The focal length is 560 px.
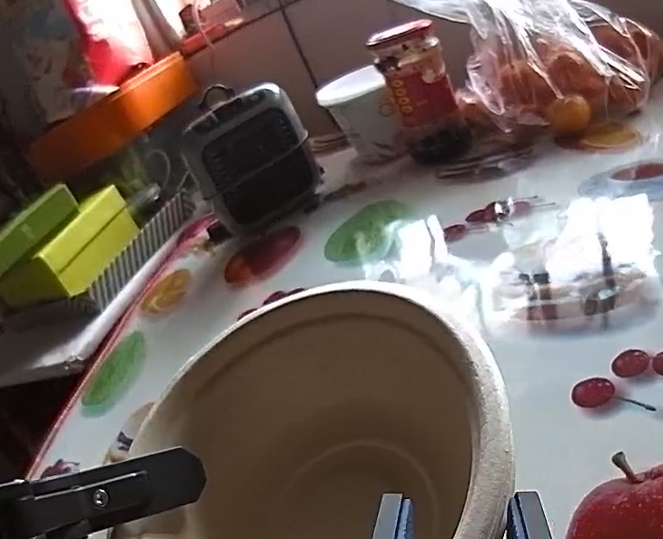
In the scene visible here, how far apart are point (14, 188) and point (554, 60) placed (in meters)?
0.974

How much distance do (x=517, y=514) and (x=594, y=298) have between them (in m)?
0.220

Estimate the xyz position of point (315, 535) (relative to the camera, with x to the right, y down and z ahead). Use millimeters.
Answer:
(-8, 88, 173)

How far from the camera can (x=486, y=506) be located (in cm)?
10.5

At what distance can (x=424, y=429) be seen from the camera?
167 millimetres

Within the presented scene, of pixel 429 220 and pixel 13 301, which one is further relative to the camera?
pixel 13 301

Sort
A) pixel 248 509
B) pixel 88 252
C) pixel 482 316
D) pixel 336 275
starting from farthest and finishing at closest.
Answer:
pixel 88 252, pixel 336 275, pixel 482 316, pixel 248 509

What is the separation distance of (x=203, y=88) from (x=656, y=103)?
0.694 metres

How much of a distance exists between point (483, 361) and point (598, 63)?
42.9 cm

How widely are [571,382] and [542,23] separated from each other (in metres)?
0.387

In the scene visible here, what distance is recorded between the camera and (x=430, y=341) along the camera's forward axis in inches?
6.29

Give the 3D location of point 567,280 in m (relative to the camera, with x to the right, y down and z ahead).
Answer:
(0.138, 0.004, 0.310)

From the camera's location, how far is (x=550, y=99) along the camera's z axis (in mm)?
466

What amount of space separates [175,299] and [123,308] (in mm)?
167

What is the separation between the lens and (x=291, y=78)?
33.64 inches

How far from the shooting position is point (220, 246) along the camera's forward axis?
0.614m

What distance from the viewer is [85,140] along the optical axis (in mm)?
797

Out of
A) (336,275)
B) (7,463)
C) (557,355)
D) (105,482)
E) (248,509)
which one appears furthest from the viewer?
(7,463)

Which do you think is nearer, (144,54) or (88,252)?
(88,252)

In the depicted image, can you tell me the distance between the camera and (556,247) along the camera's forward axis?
1.122ft

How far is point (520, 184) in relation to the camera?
1.413 ft

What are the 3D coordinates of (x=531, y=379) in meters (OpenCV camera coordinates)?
(0.100, 0.054, 0.262)

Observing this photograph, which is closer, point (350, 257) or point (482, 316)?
point (482, 316)
